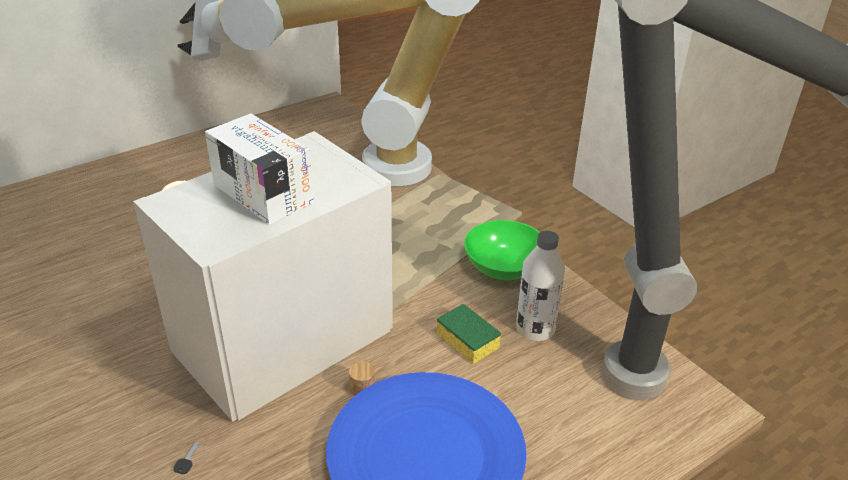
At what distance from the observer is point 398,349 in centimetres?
119.1

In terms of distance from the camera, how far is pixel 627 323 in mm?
1090

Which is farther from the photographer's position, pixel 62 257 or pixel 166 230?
pixel 62 257

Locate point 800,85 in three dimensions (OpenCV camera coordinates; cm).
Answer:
(144.0, -59.1, 301.8)

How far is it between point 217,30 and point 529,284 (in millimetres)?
746

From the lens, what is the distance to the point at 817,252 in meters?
2.845

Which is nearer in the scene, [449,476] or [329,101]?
[449,476]

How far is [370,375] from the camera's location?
1101 millimetres

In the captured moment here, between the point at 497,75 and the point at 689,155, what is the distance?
1.396 metres

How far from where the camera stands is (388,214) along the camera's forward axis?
42.69 inches

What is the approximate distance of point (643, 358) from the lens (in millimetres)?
1093

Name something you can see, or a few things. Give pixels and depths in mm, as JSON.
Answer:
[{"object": "bottle", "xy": [541, 289], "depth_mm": 1149}, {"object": "sponge", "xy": [468, 333], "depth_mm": 1174}]

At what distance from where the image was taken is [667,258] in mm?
984

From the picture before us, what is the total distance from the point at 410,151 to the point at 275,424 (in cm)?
65.4

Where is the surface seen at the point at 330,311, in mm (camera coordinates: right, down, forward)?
(-130, 99, 1098)

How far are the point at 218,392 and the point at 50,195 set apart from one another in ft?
2.226

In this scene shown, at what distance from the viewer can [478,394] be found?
109.9cm

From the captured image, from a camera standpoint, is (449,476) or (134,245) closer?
(449,476)
